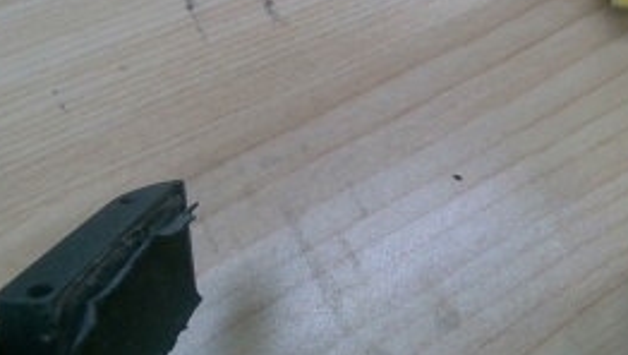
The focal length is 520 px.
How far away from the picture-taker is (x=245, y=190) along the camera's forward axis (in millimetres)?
132

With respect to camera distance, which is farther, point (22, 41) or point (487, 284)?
point (22, 41)

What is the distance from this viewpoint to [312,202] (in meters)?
0.129

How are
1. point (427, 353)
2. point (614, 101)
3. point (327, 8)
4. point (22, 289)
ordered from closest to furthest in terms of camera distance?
point (22, 289), point (427, 353), point (614, 101), point (327, 8)

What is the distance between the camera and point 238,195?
0.132 meters

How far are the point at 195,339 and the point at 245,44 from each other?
0.081 m

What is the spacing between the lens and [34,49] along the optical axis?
6.25 inches

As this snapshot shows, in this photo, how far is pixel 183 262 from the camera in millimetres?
89

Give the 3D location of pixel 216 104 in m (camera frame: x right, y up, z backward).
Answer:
(-0.026, 0.020, -0.144)

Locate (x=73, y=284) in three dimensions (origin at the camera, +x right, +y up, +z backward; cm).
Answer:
(-2.8, -1.3, -6.5)

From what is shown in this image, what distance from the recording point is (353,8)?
0.502 ft

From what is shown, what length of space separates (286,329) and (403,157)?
51 mm

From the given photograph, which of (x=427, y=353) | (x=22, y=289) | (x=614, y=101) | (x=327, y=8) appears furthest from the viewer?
(x=327, y=8)

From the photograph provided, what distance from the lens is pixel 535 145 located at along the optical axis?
0.130 m

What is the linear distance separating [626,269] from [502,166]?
38 mm

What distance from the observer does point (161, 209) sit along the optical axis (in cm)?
8.4

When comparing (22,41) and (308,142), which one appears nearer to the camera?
(308,142)

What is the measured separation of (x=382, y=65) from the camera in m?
0.144

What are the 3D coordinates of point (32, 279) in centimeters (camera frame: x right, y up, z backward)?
(-3.3, -1.2, -6.5)

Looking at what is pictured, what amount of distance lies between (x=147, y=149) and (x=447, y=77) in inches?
3.24

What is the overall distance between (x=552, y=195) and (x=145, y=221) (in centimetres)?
9.5

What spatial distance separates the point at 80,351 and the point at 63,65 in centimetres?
11.4

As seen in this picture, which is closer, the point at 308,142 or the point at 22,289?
the point at 22,289
